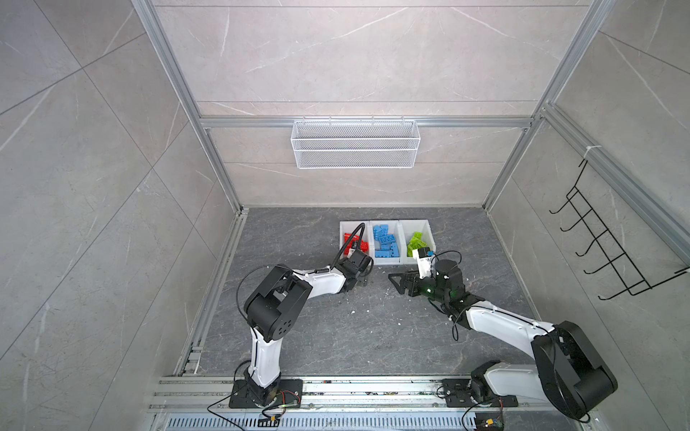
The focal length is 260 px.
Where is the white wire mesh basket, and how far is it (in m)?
(372, 138), 0.939 m
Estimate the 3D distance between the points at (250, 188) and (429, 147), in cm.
79.0
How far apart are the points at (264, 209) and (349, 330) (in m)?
0.69
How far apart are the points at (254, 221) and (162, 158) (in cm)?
45.6
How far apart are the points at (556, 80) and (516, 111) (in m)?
0.13
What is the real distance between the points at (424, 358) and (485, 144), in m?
0.82
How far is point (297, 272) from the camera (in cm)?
56.6
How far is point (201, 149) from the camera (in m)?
0.99
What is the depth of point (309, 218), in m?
1.19
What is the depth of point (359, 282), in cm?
89.6
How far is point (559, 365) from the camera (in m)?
0.43
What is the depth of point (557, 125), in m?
0.82
